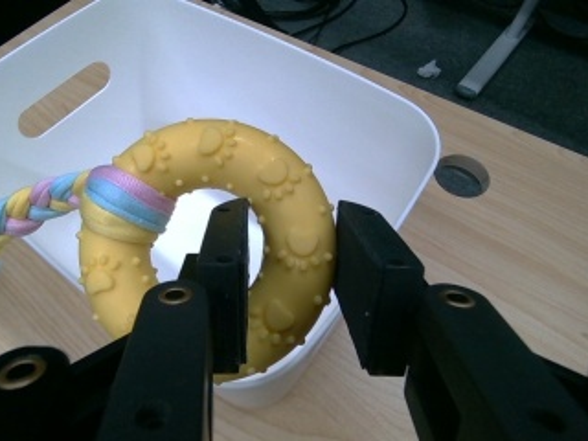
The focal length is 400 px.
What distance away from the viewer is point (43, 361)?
57 mm

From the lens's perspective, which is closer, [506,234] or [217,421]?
[217,421]

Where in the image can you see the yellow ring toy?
[293,228]

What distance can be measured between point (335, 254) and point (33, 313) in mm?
307

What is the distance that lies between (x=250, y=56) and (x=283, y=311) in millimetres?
221

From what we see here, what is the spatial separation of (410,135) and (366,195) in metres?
0.08

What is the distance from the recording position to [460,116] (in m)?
0.42

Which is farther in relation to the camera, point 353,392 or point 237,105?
point 237,105

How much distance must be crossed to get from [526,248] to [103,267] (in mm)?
349

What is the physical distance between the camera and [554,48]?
1.48m

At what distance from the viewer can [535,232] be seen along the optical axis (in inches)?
14.06

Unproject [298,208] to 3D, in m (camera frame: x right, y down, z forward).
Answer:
(0.001, -0.003, 0.099)

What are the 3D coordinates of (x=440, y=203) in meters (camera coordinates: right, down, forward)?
(0.130, -0.016, 0.369)

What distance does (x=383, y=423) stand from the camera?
27.6cm

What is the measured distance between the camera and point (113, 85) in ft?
1.03

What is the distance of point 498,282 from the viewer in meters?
0.33

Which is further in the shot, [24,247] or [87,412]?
[24,247]

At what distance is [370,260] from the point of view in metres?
0.08
